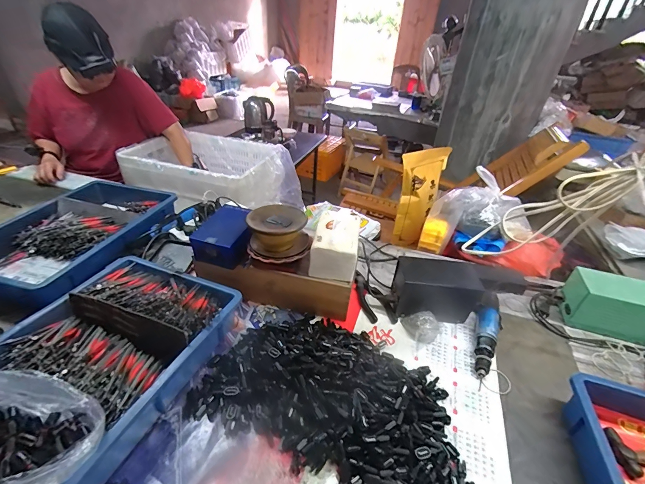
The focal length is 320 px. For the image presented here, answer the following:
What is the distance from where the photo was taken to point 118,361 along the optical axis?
1.661ft

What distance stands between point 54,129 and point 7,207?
0.400 metres

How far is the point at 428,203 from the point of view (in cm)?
100.7

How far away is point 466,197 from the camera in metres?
0.932

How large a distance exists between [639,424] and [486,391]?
0.769 feet

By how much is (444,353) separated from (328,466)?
30.5 cm

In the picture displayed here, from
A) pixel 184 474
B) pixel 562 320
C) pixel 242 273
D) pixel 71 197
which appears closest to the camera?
pixel 184 474

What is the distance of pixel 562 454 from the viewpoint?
0.479 m

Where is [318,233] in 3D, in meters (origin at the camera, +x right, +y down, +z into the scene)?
(-0.007, -0.016, 0.628)

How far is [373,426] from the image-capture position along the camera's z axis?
0.457 metres

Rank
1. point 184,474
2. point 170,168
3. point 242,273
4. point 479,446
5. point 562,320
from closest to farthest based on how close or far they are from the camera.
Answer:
point 184,474 < point 479,446 < point 242,273 < point 562,320 < point 170,168

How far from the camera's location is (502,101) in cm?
161.8

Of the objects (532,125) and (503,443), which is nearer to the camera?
(503,443)

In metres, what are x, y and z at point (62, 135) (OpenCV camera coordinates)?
(-0.987, -0.404, 1.213)

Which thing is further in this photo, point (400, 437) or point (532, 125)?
point (532, 125)

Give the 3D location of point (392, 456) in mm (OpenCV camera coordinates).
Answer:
(97, 296, 440)

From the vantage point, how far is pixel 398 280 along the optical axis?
28.59 inches

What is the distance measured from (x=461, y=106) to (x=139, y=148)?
1.592 m

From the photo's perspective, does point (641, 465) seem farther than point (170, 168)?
No

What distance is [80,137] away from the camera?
122.0 centimetres

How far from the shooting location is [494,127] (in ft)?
5.472

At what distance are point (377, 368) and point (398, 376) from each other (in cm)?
3.8

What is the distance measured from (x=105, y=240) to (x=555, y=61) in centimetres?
197.7
